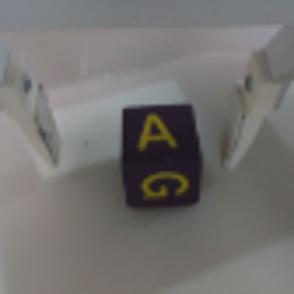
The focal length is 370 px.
Let's figure out how wide the purple block at pixel column 166, row 155 is.
A) 26 centimetres
B) 3 centimetres
C) 6 centimetres
D) 13 centimetres
B) 3 centimetres

If you measured the purple block at pixel column 166, row 155 with a tape, what would you get along its longest side?
A) 7 centimetres
B) 5 centimetres
B) 5 centimetres

Guess how far the purple block at pixel column 166, row 155 is from the lens.
A) 15 centimetres
B) 9 centimetres
A) 15 centimetres

